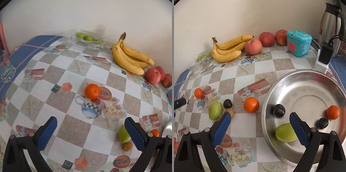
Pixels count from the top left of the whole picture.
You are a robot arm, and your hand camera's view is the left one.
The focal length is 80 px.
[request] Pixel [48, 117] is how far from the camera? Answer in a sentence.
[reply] The distance from the camera to pixel [48, 117] is 6.7 inches.
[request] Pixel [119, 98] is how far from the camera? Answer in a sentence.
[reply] The distance from the camera to pixel [119, 98] is 8.5 inches.
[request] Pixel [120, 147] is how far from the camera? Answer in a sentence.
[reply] The distance from the camera to pixel [120, 147] is 5.6 inches.
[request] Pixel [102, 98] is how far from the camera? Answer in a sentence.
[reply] The distance from the camera to pixel [102, 98] is 8.4 inches.
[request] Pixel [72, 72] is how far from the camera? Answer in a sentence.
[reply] The distance from the camera to pixel [72, 72] is 9.9 inches.
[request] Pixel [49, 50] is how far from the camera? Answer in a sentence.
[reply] The distance from the camera to pixel [49, 50] is 12.4 inches.
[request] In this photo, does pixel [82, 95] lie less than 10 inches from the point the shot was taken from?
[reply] yes
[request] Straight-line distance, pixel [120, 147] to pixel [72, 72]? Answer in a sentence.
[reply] Measured in 3D, the distance from pixel [120, 147] to pixel [72, 72] is 10.0 inches.
